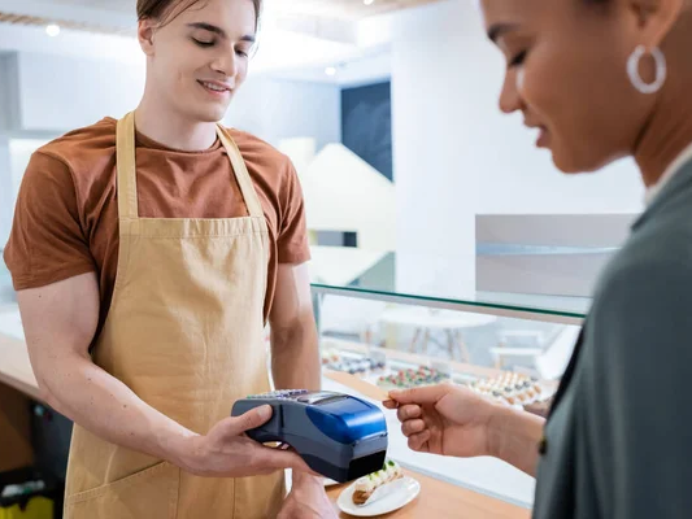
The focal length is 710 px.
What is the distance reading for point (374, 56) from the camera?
22.3ft

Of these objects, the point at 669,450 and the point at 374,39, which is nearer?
the point at 669,450

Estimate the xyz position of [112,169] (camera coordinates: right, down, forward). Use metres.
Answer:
(-0.39, -0.15, 1.17)

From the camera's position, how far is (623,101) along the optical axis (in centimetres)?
45

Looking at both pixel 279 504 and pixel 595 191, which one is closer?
pixel 279 504

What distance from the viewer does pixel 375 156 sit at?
809cm

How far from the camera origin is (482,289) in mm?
1377

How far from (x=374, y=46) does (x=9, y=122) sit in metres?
3.19

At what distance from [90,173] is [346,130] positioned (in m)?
7.55

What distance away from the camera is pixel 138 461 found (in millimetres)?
1179

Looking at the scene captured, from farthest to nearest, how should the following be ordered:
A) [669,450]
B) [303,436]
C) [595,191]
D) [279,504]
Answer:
1. [595,191]
2. [279,504]
3. [303,436]
4. [669,450]

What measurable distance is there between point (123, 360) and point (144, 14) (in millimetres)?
590

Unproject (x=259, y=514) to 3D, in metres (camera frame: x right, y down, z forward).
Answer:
(-0.16, 0.46, 1.28)

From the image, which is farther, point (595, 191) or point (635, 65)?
point (595, 191)

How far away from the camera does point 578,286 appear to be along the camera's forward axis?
1334 mm

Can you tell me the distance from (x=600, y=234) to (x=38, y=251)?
11.5ft

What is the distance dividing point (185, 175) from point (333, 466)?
591 millimetres

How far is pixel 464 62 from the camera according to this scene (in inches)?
208

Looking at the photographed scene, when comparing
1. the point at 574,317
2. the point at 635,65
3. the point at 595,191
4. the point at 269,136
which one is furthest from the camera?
the point at 269,136

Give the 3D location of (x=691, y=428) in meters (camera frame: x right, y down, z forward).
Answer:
(0.18, 0.09, 0.36)

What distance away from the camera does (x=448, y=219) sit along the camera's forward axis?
18.3ft

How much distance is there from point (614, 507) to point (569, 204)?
4627mm

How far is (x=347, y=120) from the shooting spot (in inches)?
335
